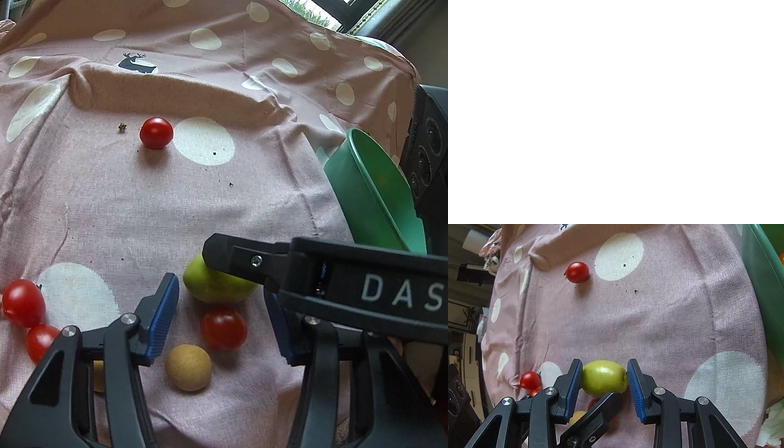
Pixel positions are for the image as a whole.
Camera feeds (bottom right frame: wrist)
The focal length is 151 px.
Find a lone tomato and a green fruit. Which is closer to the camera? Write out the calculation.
Lone tomato: at (577, 272), depth ≈ 17.0 cm
Green fruit: at (604, 378), depth ≈ 10.6 cm
Depths: 10.6 < 17.0
Closer to the camera: green fruit
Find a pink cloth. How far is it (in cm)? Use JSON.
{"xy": [655, 315], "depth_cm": 12.8}
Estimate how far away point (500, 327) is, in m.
0.303
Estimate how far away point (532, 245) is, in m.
0.273
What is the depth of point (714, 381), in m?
0.081
